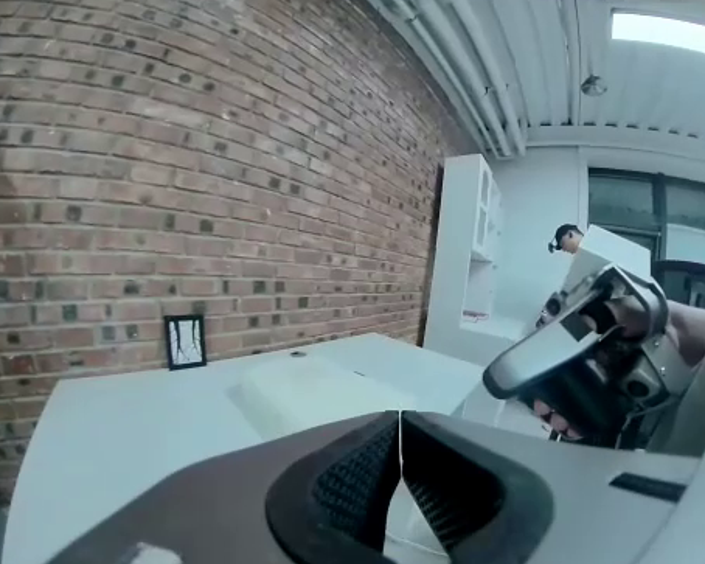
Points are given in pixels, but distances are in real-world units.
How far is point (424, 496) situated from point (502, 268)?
2.678 meters

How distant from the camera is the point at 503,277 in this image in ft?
7.248

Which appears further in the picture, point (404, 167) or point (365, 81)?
point (404, 167)

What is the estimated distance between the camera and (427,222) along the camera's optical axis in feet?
5.050

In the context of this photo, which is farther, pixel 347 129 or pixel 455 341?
pixel 455 341

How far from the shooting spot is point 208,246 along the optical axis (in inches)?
26.36

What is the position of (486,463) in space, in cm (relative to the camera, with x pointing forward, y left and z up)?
(5.1, -3.8, -5.5)

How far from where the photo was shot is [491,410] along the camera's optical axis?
4.021ft

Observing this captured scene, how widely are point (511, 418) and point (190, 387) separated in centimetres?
210.0

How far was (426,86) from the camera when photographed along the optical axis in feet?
4.401

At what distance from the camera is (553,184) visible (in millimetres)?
1882

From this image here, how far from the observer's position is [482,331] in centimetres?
132.5

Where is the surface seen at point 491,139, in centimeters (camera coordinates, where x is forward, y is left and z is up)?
(198.5, -137.2, 152.4)

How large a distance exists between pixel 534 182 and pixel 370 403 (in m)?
2.835

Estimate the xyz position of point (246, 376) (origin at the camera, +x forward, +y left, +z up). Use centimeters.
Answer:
(50.7, 24.8, -21.1)

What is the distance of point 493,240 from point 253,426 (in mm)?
2016

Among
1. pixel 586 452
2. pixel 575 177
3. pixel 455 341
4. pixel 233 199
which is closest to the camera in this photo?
pixel 586 452

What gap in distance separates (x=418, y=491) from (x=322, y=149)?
40.65 inches

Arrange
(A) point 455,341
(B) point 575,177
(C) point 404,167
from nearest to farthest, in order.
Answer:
(C) point 404,167 → (A) point 455,341 → (B) point 575,177

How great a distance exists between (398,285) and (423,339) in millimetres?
589

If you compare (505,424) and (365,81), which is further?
(505,424)

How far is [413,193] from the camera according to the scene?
1.378m

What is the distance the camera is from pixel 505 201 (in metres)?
2.224
